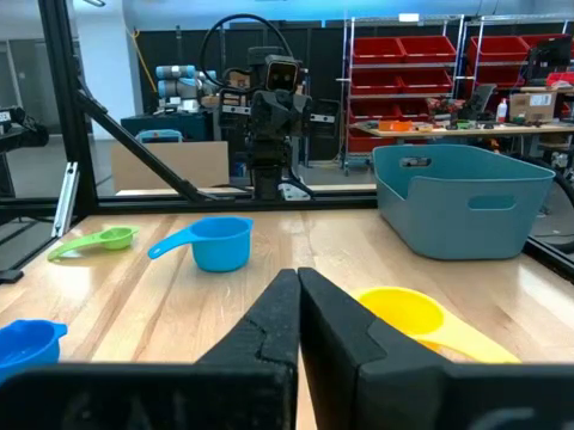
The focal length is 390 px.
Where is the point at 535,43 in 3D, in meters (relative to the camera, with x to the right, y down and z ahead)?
(2.436, -1.695, 3.999)

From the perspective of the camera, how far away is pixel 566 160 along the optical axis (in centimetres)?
372.5

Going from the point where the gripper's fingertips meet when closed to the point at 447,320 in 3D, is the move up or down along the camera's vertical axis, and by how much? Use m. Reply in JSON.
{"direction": "down", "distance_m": 0.070}

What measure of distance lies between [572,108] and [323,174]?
2237 millimetres

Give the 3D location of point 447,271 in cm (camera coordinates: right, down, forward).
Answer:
(20.9, 7.4, 52.2)

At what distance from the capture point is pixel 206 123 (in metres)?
2.619

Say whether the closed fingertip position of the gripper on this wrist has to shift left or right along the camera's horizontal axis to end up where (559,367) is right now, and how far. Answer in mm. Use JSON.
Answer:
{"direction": "right", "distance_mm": 23}

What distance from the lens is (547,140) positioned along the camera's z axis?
3550mm

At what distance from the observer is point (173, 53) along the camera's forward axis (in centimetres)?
411.7

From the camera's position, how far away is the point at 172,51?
162.11 inches

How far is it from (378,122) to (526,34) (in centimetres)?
218.5

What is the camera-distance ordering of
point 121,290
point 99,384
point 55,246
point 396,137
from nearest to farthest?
1. point 99,384
2. point 121,290
3. point 55,246
4. point 396,137

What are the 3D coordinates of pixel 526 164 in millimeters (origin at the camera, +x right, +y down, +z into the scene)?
(334, -71, 566)

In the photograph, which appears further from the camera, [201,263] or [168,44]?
[168,44]

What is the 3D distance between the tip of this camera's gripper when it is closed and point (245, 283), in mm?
386

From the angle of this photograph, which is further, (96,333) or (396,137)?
(396,137)

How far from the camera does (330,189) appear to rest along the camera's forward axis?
83.2 centimetres

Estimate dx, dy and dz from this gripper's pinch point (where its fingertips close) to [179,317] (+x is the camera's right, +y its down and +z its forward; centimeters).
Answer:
(-12.0, 9.3, 30.6)

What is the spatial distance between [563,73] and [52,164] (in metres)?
4.792

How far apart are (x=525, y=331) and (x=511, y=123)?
3388mm

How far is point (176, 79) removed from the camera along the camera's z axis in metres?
2.580

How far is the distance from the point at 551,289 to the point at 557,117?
373.9 cm

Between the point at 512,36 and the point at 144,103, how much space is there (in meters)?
3.948

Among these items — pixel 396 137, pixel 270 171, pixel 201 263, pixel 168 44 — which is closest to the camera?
pixel 201 263

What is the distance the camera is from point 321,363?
7.9 centimetres

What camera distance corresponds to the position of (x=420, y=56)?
157.79 inches

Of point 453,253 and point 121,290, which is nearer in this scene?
point 121,290
